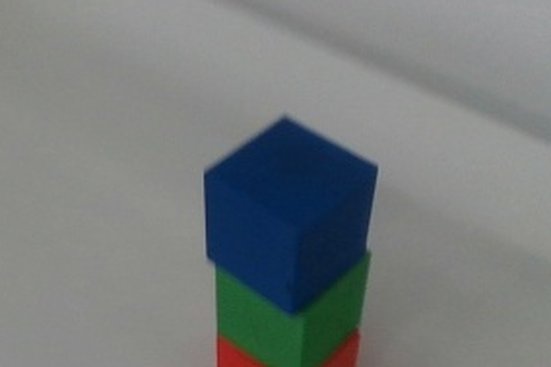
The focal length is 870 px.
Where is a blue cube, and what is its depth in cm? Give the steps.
Position in the image: (288, 189)
Edge pixels: (218, 163), (359, 257)
Apparent size = √((359 - 218)² + (257 - 163)²) = 169 px
Physical size ≈ 7.2 cm
Depth = focal length × physical size / apparent size = 870 × 7.2 / 169 = 37.1 cm
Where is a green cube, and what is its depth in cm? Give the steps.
Position in the image: (288, 340)
Edge pixels: (218, 331), (359, 316)
Apparent size = √((359 - 218)² + (331 - 316)²) = 142 px
Physical size ≈ 6.5 cm
Depth = focal length × physical size / apparent size = 870 × 6.5 / 142 = 39.8 cm
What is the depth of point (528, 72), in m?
0.633
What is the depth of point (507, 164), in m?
0.563
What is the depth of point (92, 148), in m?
0.581
